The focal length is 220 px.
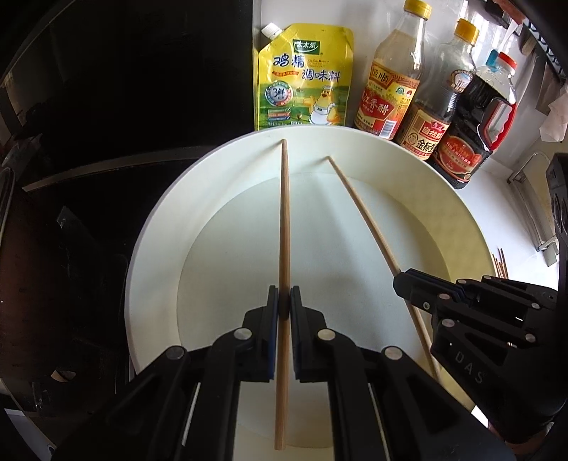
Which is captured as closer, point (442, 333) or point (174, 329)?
point (442, 333)

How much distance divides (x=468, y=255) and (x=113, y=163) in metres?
0.484

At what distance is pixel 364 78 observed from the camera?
0.231 m

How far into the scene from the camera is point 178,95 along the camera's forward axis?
0.187 meters

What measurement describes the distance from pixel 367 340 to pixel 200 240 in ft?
0.540

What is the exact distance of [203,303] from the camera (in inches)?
6.23

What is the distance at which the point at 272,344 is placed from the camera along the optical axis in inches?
3.02

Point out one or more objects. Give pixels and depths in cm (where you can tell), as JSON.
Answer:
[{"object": "yellow seasoning pouch", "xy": [305, 78], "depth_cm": 22.9}, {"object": "large white basin", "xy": [159, 227], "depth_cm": 13.6}, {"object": "vinegar bottle", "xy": [388, 88], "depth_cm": 18.8}, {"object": "red handle", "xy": [506, 128]}, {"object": "soy sauce bottle", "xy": [436, 103], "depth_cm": 19.1}, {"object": "wooden chopstick", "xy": [284, 220], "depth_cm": 15.0}]

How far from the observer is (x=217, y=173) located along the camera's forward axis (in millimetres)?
173

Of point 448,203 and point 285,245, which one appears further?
point 448,203

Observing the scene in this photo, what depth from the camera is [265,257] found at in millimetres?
180

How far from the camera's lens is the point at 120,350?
0.472 ft

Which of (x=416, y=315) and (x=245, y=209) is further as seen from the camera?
(x=245, y=209)

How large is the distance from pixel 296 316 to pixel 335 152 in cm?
17.2

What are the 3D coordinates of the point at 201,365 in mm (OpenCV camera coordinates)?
(-30, 47, 66)

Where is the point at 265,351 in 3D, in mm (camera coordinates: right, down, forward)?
(-7, 42, 73)

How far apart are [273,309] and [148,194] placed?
9.06 inches

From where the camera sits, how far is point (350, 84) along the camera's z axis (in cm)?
23.1
